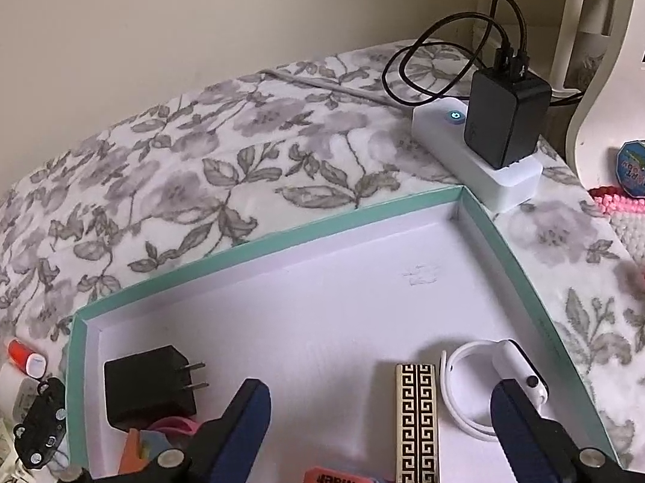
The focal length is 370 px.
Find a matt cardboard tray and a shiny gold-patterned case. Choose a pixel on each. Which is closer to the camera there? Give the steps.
Matt cardboard tray: at (283, 260), depth ≈ 23.4 cm
Shiny gold-patterned case: at (417, 435), depth ≈ 16.4 cm
Comparison: 16.4 < 23.4
Closer to the camera: shiny gold-patterned case
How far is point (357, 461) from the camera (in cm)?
17.8
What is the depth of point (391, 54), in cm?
39.9
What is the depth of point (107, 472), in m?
0.17
